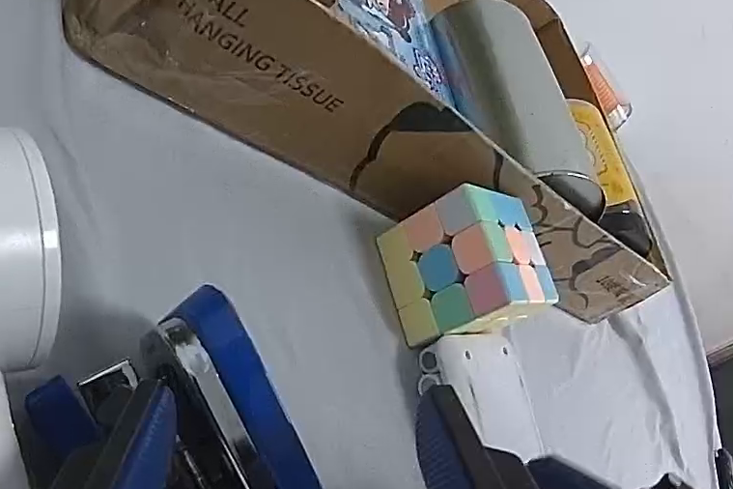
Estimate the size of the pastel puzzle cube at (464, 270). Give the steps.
Real span ~ 6.0 cm
Edges: (437, 201), (487, 329)
Span in pixels = sqrt((487 - 437)**2 + (329 - 201)**2) = 137 px
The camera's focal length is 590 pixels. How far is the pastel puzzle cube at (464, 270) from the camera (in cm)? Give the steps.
Depth = focal length * real span / span in pixels = 590 * 6.0 / 137 = 25.8 cm
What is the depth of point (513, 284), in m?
0.234
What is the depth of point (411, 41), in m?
0.331
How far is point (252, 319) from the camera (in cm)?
20.5
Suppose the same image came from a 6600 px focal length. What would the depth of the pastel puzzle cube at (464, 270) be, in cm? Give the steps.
Depth = focal length * real span / span in pixels = 6600 * 6.0 / 137 = 289.1 cm
